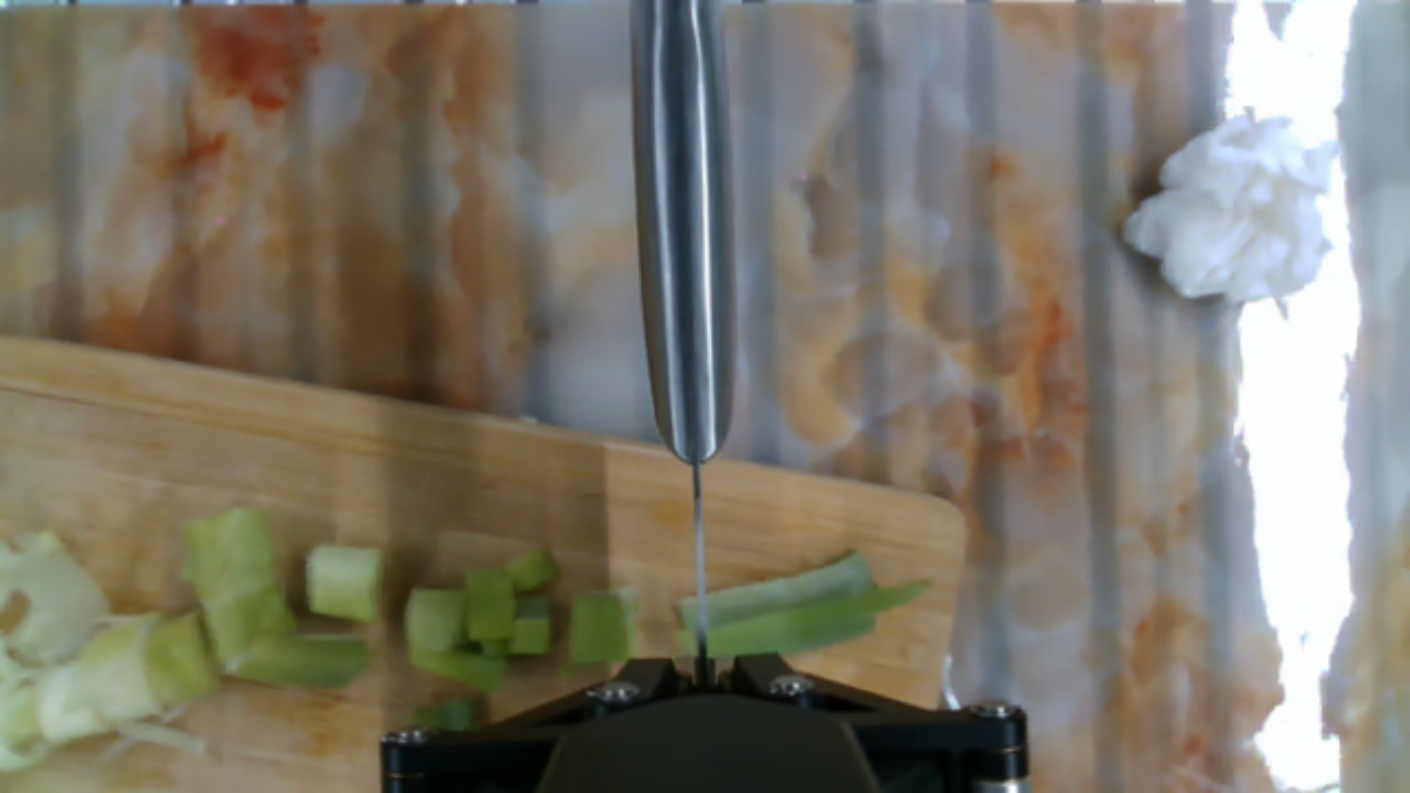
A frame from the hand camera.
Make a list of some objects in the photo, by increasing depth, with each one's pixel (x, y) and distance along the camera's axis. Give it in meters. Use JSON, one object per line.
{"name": "chopped green leek piece", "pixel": [111, 679], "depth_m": 0.309}
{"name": "chopped green leek piece", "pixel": [18, 697], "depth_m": 0.311}
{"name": "chopped green leek piece", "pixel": [272, 659], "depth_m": 0.312}
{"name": "chopped green leek piece", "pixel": [181, 670], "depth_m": 0.314}
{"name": "chopped green leek piece", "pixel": [230, 562], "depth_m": 0.314}
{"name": "chopped green leek piece", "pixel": [344, 582], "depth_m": 0.318}
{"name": "chopped green leek piece", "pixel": [490, 604], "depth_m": 0.321}
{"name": "chopped green leek piece", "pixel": [435, 620], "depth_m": 0.322}
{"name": "chopped green leek piece", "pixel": [532, 631], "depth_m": 0.326}
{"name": "wooden cutting board", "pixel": [109, 452], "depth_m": 0.329}
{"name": "chopped green leek piece", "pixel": [481, 672], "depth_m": 0.330}
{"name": "chopped green leek piece", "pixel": [457, 714], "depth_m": 0.331}
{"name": "chopped green leek piece", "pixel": [529, 571], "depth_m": 0.332}
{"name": "chopped green leek piece", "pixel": [818, 624], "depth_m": 0.333}
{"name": "chopped green leek piece", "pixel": [602, 624], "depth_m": 0.334}
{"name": "crumpled white tissue", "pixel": [1237, 216], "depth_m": 0.335}
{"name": "chopped green leek piece", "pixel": [849, 576], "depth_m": 0.337}

